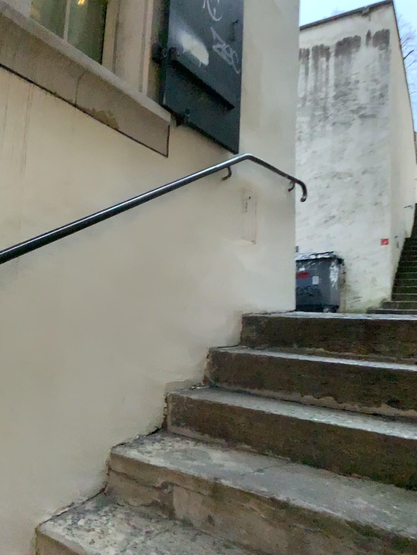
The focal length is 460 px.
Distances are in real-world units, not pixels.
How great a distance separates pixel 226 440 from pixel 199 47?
1724mm

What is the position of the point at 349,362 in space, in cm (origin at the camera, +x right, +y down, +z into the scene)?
(55, 35, 180)

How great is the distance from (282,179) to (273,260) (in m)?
0.51

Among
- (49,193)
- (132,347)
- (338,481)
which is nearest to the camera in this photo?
(338,481)

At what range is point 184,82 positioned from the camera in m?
2.13

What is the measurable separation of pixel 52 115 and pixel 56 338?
743mm

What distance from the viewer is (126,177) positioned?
1872 mm

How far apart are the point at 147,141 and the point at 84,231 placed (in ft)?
1.84

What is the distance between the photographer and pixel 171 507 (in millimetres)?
1480

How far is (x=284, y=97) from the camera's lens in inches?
123

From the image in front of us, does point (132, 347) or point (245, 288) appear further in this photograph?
point (245, 288)

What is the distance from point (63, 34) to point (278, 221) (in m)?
1.66

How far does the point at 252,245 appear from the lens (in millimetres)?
2668

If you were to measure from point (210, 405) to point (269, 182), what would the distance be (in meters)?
1.51

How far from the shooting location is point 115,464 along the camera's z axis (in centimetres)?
164

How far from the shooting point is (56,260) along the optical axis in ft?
5.05

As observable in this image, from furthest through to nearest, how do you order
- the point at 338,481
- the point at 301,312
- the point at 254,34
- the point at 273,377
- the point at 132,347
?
the point at 254,34 > the point at 301,312 > the point at 273,377 > the point at 132,347 > the point at 338,481

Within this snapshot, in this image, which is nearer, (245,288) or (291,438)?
(291,438)

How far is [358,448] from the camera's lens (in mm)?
1443

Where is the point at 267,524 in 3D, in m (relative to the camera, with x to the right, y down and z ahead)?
(0.16, 0.69, 1.27)

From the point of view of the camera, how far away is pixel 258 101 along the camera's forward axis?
281cm

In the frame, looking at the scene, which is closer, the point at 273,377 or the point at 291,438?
the point at 291,438

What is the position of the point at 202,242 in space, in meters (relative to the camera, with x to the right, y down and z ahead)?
(-0.03, -0.14, 2.28)
